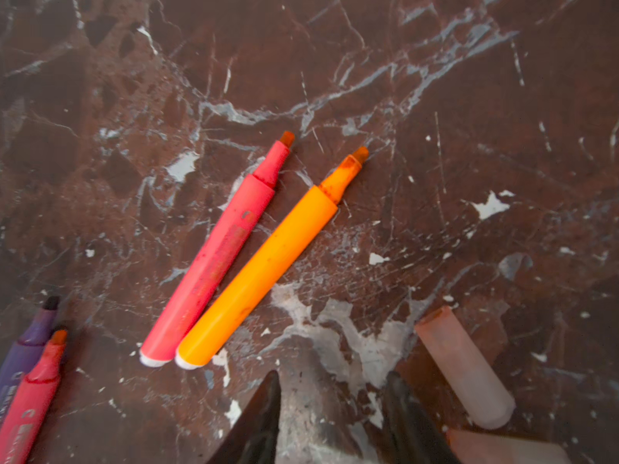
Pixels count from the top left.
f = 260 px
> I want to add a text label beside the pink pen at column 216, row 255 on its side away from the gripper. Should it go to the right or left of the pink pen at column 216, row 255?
left
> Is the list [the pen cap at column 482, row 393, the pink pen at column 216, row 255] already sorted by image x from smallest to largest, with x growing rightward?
no
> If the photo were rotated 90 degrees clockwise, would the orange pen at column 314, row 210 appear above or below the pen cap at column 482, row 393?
above
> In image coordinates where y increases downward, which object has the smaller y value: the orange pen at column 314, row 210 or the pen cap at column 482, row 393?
the orange pen
